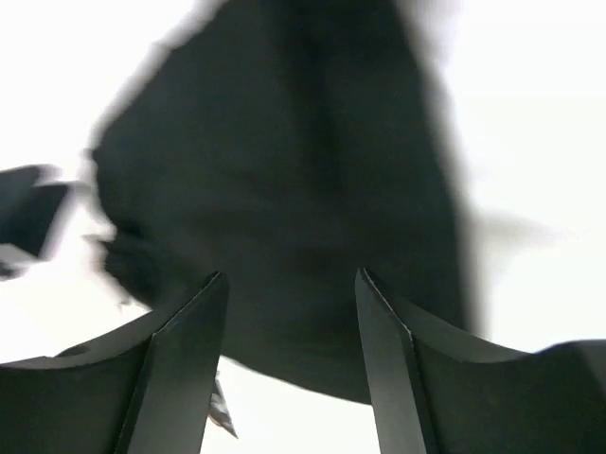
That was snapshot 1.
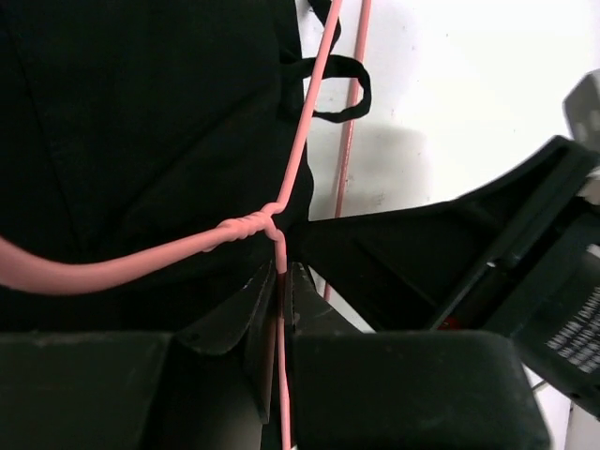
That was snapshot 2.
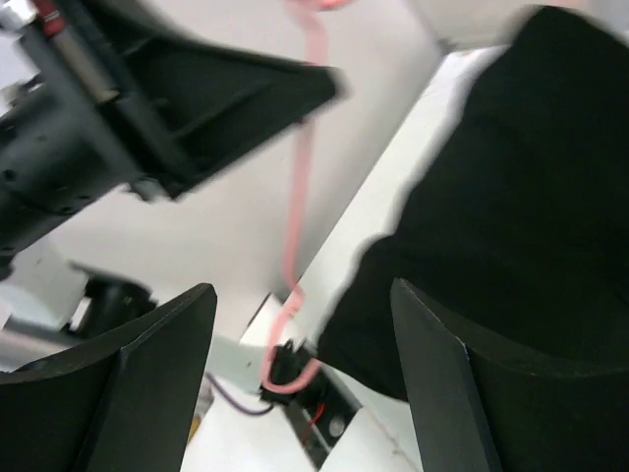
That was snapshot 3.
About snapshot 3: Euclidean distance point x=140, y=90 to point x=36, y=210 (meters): 0.085
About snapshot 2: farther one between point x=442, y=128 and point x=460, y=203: point x=442, y=128
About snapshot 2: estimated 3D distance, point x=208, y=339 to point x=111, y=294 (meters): 0.114
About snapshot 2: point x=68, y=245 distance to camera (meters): 0.153
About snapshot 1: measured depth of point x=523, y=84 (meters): 0.141
